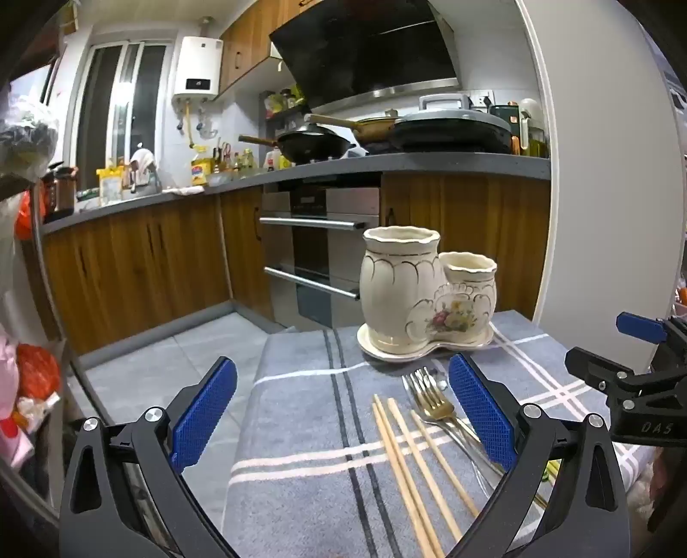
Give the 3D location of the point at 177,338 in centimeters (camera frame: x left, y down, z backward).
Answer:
(93.8, 30.7, -125.6)

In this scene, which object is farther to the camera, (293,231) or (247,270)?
(247,270)

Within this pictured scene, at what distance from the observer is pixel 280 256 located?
41.57 inches

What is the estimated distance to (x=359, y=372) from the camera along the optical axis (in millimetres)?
294

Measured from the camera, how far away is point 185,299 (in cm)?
129.8

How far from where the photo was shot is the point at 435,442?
0.191 meters

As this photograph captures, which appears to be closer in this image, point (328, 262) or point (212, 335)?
point (328, 262)

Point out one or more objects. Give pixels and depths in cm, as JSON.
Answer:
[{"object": "grey-blue checked cloth", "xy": [300, 429], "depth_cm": 21.4}, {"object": "oven", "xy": [317, 253], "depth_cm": 89.7}, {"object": "cream ceramic double utensil holder", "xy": [423, 295], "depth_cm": 26.1}]

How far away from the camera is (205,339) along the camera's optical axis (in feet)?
4.143

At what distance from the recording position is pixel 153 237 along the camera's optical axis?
1.079 metres

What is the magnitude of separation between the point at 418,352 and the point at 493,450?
23.5 cm

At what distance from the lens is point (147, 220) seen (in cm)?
103.3

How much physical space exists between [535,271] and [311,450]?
0.536 m

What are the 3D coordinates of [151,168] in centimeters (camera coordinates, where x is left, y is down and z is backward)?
(123.5, -74.5, -124.9)

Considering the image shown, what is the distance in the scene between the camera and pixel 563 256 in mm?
326

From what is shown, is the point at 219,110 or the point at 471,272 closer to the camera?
the point at 471,272

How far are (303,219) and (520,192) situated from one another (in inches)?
25.17

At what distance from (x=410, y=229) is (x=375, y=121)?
2.270ft
